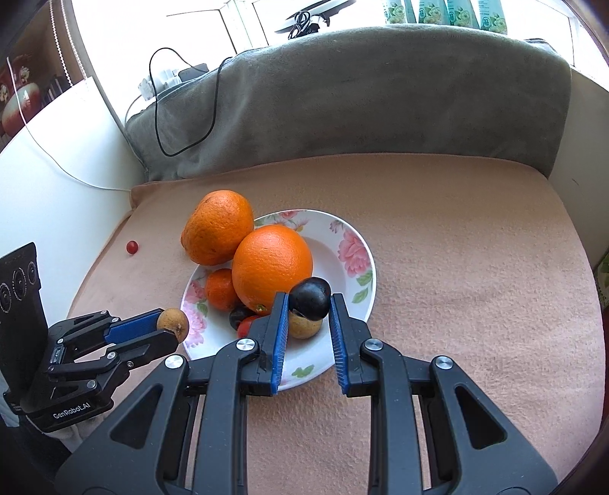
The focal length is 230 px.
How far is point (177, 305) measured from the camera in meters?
0.239

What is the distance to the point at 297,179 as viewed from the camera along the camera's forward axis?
326mm

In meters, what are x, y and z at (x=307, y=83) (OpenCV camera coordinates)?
(0.002, -0.190, 0.238)

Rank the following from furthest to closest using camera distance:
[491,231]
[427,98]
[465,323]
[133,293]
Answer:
1. [133,293]
2. [427,98]
3. [491,231]
4. [465,323]

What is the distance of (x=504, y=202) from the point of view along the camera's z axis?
0.639 ft

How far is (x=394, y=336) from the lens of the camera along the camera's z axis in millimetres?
155

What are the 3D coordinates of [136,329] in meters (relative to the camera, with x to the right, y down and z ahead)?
(-0.130, 0.068, 0.136)

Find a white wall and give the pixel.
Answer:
(57, 190)

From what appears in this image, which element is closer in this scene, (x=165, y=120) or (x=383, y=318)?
(x=383, y=318)

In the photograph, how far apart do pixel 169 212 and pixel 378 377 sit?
17.69 inches

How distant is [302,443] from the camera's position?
0.387ft

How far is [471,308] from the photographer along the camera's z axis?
14.6 centimetres

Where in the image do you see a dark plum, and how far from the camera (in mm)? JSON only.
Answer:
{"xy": [309, 298], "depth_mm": 112}

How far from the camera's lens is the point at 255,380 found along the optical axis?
6.5cm

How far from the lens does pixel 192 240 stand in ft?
0.599

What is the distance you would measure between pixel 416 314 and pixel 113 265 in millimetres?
505

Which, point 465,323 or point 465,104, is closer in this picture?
point 465,323

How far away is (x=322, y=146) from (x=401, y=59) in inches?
6.48

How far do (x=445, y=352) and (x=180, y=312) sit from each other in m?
0.192
